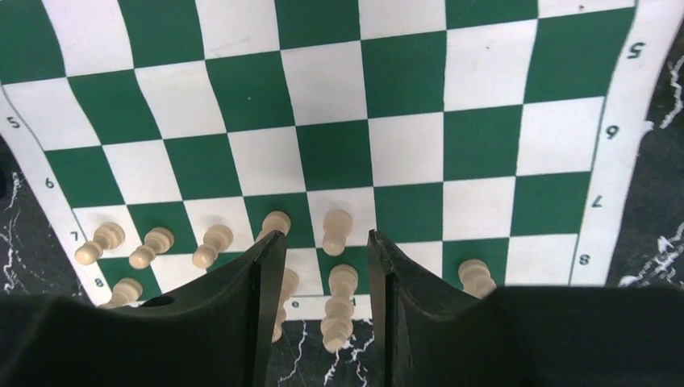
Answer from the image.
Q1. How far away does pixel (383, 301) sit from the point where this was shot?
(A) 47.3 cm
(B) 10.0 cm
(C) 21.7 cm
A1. (B)

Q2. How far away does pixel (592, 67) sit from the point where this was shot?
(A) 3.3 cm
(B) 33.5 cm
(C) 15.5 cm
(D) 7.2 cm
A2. (C)

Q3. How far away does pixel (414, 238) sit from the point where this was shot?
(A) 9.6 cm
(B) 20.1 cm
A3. (B)

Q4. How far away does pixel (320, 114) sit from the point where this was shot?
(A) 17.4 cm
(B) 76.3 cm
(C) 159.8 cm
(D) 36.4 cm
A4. (A)

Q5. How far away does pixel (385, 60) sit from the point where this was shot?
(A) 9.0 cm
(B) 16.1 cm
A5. (B)

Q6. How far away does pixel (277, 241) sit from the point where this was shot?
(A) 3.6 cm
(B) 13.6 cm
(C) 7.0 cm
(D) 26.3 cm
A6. (B)

